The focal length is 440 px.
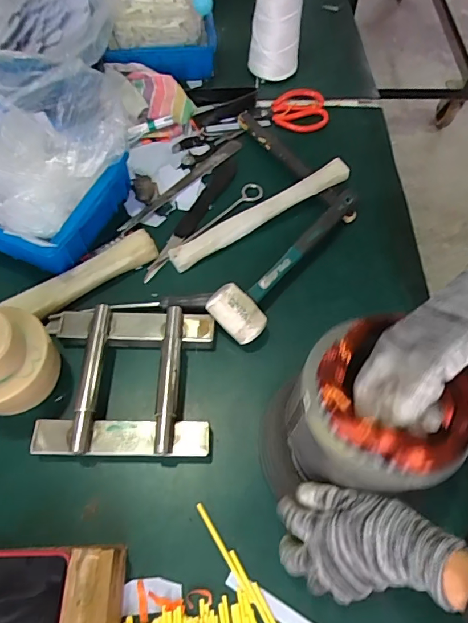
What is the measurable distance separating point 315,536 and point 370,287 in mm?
339

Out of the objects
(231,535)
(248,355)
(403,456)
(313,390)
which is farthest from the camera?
(248,355)

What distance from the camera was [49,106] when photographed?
23.10 inches

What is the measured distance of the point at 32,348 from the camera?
47.0cm

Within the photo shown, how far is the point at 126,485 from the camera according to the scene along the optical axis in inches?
19.24

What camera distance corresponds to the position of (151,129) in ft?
2.280

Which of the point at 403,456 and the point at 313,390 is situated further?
the point at 313,390

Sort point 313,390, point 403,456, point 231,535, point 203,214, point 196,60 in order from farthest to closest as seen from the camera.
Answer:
point 196,60
point 203,214
point 231,535
point 313,390
point 403,456

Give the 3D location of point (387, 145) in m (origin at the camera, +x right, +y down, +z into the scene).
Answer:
(0.266, -0.287, 0.756)

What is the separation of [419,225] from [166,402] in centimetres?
130.2

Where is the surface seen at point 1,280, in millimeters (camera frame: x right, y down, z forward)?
(-318, -42, 606)

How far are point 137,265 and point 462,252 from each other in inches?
49.21

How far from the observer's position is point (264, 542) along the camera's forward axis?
1.528ft

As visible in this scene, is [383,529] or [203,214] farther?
[203,214]

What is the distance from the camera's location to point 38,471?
1.625ft

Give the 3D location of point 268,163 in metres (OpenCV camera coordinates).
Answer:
(0.055, -0.231, 0.687)

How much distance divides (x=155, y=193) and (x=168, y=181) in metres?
0.047

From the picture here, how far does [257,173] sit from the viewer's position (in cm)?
67.9

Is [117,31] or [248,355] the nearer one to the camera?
[248,355]

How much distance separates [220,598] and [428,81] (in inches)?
83.09

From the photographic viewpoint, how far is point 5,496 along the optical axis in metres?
0.483

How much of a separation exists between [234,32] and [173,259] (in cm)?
54.3

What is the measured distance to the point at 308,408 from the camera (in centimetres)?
38.7
